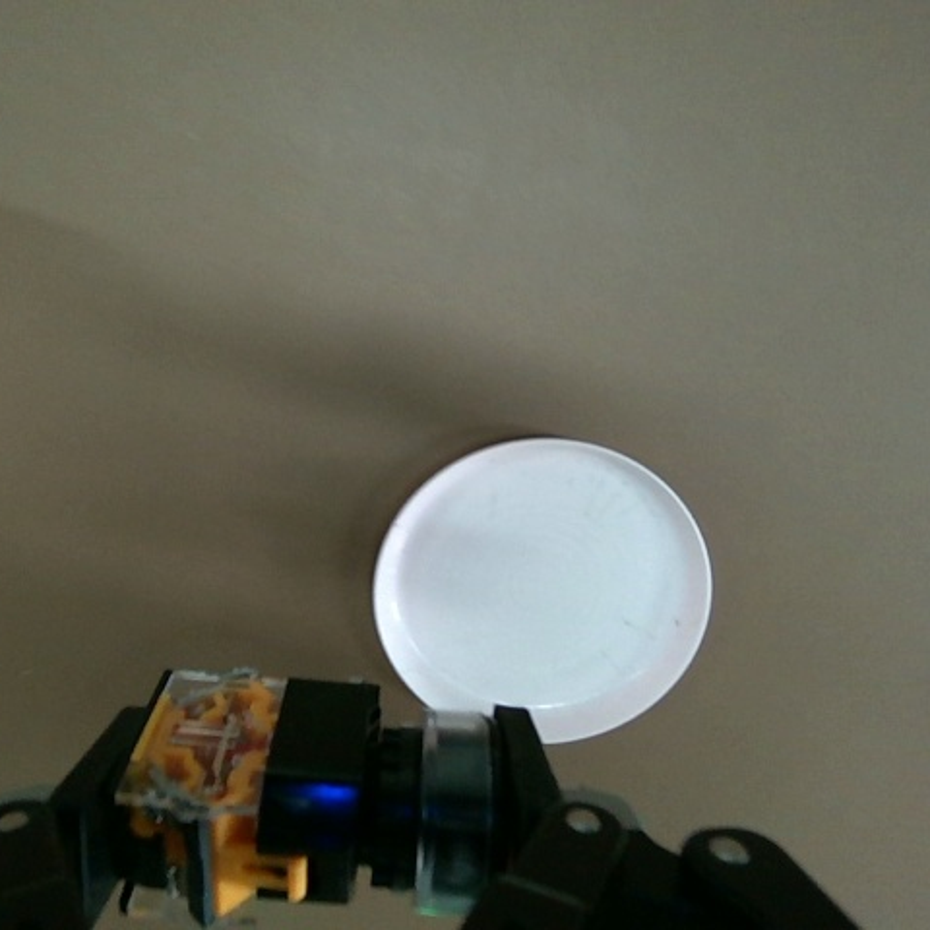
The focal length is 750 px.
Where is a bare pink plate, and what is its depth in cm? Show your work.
Pixel: (545, 582)
Endpoints: (383, 536), (704, 634)
Size in the image = √((704 − 383)² + (634 − 536)²) = 336 px
Real size ≈ 18.7 cm
Distance from the camera = focal length × real size / size in the image = 750 × 18.7 / 336 = 41.7 cm
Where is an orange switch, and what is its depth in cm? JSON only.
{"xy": [254, 772], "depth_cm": 12.4}
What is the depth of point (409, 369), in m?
0.408
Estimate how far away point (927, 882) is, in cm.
46.8
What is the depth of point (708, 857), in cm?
10.2
